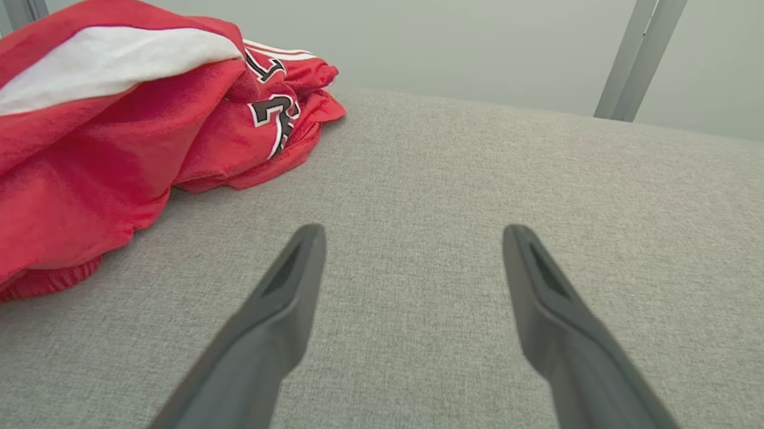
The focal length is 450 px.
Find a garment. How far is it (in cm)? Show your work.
Position in the image: (56, 155)
Opposite edges: (17, 30), (129, 242)
Size in the image = √((129 - 17)² + (242 - 30)²) = 240 px
Real size ≈ 12.0 cm
Distance = focal length · real size / size in the image = 450 · 12.0 / 240 = 22.5 cm
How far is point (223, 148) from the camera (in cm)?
28.1
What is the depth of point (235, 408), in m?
0.07
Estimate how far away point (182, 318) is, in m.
0.23
